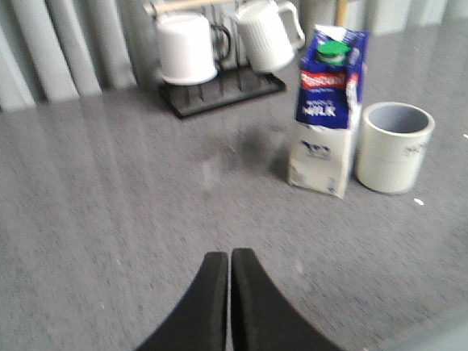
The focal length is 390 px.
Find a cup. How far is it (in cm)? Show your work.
Pixel: (393, 169)
Edge pixels: (375, 189), (404, 103)
Apparent size = √((404 − 375)² + (189 − 103)²) = 91 px
Real size ≈ 12.1 cm
Depth = focal length × real size / apparent size = 390 × 12.1 / 91 = 51.9 cm
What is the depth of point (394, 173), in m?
0.516
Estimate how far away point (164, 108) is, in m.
0.748
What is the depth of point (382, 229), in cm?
48.3
